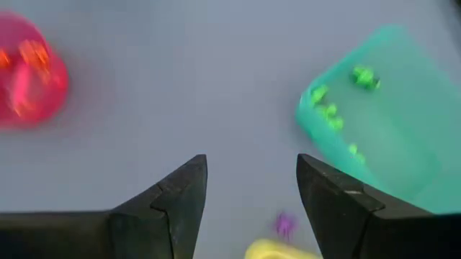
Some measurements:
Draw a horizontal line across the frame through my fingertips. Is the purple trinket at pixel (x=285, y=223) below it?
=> Yes.
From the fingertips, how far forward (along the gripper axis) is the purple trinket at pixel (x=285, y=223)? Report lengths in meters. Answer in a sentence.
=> In the gripper's forward direction, the gap from the tips to the purple trinket at pixel (x=285, y=223) measures 0.109 meters.
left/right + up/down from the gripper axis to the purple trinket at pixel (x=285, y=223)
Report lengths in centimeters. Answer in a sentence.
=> To line the gripper up with the purple trinket at pixel (x=285, y=223) in its own frame, it should move 5.1 centimeters to the right and 13.3 centimeters down.
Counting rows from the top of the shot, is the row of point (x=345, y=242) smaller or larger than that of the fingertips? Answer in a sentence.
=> The row number is larger for point (x=345, y=242).
